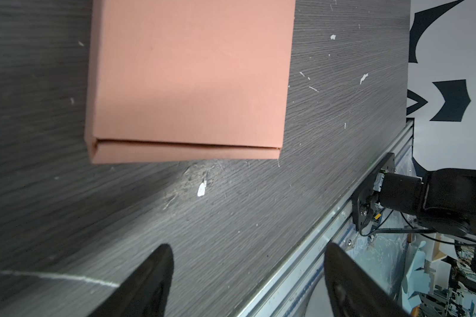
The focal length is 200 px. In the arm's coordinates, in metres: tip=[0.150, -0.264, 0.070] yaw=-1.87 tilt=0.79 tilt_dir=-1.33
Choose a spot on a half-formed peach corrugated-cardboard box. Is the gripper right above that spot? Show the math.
Half-formed peach corrugated-cardboard box: pixel (192, 36)
Going straight down, the gripper lands at: (186, 213)
Offset right in the picture ≈ -0.016 m, ignoring height (the point only appears right of the landing spot because of the viewpoint)
Offset up in the picture ≈ 0.095 m
Picture right, in the arm's axes = (cos(yaw), sin(yaw)) = (cos(-1.87), sin(-1.87)) = (-0.295, -0.956)
Picture up, in the arm's axes = (-sin(yaw), cos(yaw)) = (0.956, -0.295)
Move = offset right · picture right + offset up · picture up = -0.016 · (-0.295, -0.956) + 0.095 · (0.956, -0.295) = (0.096, -0.013) m
New position = tip + move = (0.150, -0.264) + (0.096, -0.013) = (0.246, -0.277) m
Distance to move = √(0.096² + (-0.013)²) = 0.097 m
Lined up (within 0.02 m)? 0.097 ≥ 0.02, so no
